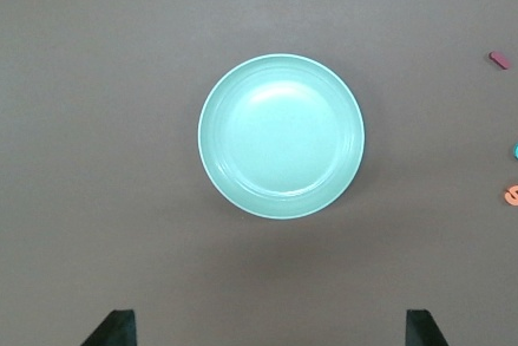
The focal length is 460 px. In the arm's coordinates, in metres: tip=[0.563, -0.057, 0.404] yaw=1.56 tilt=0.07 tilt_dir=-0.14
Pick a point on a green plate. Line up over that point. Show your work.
Green plate: at (280, 129)
Spot straight below the gripper: (295, 145)
Gap right in the picture ~ -0.018 m
Gap up in the picture ~ 0.021 m
Picture right, in the arm's axes = (cos(yaw), sin(yaw)) = (cos(1.56), sin(1.56)) = (0.011, 1.000)
Picture up, in the arm's axes = (-sin(yaw), cos(yaw)) = (-1.000, 0.011)
Move = gap right * picture right + gap up * picture up = -0.018 * (0.011, 1.000) + 0.021 * (-1.000, 0.011) = (-0.021, -0.018) m
Goal = tip + move = (0.563, -0.057) + (-0.021, -0.018) = (0.542, -0.075) m
Distance to move = sqrt((-0.021)**2 + (-0.018)**2) = 0.028 m
Lined up to begin with (within 0.02 m)? 0.028 >= 0.02, so no
